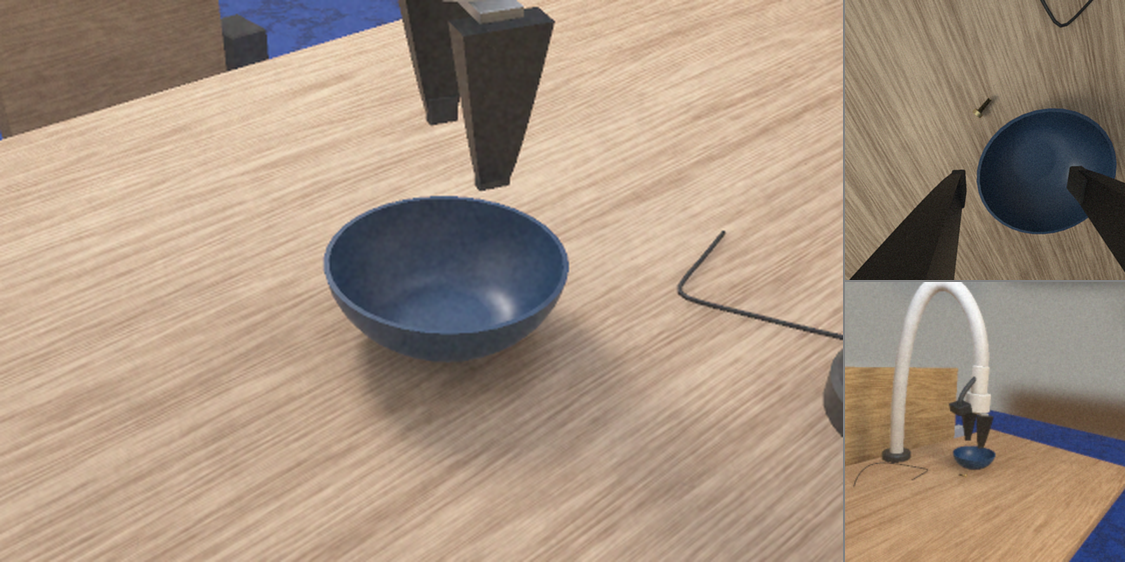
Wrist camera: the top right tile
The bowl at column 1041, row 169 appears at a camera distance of 20 centimeters.
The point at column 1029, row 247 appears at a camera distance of 24 centimeters.
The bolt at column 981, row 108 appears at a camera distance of 18 centimeters.
